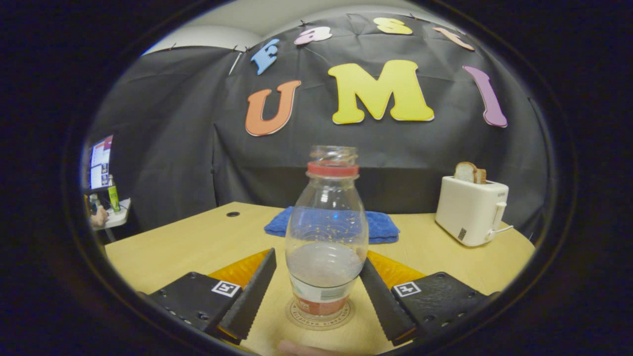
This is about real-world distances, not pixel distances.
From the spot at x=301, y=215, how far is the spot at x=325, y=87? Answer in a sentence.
Going straight from the spot at x=301, y=215 to the spot at x=325, y=87 covers 599 millimetres.
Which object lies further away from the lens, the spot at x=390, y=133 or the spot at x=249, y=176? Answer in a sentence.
When the spot at x=390, y=133 and the spot at x=249, y=176 are compared by camera distance, the farther is the spot at x=249, y=176.
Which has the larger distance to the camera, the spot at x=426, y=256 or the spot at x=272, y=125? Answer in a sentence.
Between the spot at x=426, y=256 and the spot at x=272, y=125, the more distant from the lens is the spot at x=272, y=125.
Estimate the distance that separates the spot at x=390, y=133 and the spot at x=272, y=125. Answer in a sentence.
A straight line from the spot at x=390, y=133 to the spot at x=272, y=125 would be 483 millimetres long.
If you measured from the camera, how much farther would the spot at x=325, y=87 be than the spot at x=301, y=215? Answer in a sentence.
The spot at x=325, y=87 is farther from the camera than the spot at x=301, y=215 by 412 millimetres.
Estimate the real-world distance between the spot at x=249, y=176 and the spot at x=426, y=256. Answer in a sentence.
The spot at x=249, y=176 and the spot at x=426, y=256 are 768 millimetres apart.
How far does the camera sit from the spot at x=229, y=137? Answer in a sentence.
The distance from the camera to the spot at x=229, y=137 comes out to 777 millimetres.
